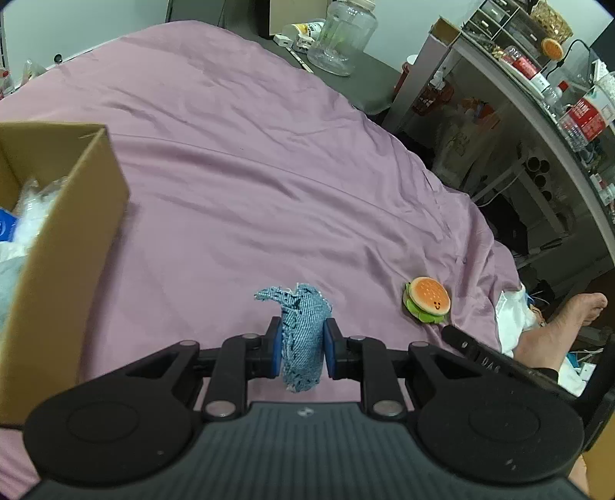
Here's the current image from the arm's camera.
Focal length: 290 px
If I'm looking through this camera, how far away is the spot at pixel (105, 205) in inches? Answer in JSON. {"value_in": 6.6}
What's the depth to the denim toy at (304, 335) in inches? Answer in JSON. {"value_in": 5.4}
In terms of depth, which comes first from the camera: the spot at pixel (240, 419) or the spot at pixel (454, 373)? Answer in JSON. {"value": "spot at pixel (240, 419)"}
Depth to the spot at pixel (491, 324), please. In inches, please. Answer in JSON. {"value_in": 13.1}
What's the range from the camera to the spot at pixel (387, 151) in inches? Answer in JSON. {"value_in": 15.1}
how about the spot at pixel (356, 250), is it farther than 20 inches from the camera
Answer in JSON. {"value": false}
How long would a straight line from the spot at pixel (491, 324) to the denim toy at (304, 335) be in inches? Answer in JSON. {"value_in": 13.2}
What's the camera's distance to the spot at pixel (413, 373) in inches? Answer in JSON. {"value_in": 3.4}
